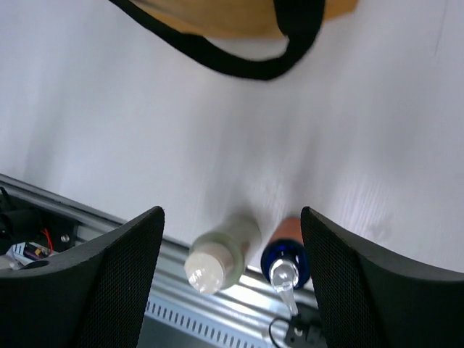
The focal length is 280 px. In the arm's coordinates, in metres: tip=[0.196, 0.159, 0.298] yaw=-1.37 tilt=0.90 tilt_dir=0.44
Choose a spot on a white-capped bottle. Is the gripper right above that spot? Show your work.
White-capped bottle: pixel (221, 253)
Where the gripper would land: (288, 183)
Error right in the picture: about -0.055 m
Error up in the picture: about -0.067 m
Picture right, in the arm's axes = (cos(yaw), sin(yaw)) = (cos(-1.37), sin(-1.37)) = (0.199, -0.980)
Picture up, in the arm's axes = (-sin(yaw), cos(yaw)) = (0.980, 0.199)
Move = error right * picture right + error up * picture up = -0.055 * (0.199, -0.980) + (-0.067) * (0.980, 0.199) = (-0.077, 0.041) m
Target = tip + move = (0.196, 0.159) + (-0.077, 0.041) = (0.119, 0.200) m
Length of the move = sqrt((-0.077)^2 + 0.041^2) = 0.087 m
Lined up (within 0.02 m)? 0.087 >= 0.02, so no
